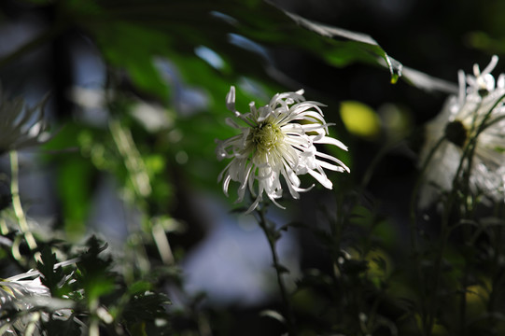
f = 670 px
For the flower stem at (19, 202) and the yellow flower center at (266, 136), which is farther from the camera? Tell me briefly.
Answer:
The flower stem is further.
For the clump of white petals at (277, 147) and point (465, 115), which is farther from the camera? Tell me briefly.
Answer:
Point (465, 115) is further.
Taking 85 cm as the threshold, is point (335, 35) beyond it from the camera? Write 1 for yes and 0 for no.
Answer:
0
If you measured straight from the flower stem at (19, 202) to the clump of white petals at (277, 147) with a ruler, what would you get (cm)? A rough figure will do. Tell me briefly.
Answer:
Estimated: 21 cm.
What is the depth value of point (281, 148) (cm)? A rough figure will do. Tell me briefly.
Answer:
Estimated at 41 cm.
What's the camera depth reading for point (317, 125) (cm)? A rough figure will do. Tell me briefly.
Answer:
39 cm.
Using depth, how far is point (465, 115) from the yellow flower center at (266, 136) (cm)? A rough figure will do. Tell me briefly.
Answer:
Around 16 cm, point to point.
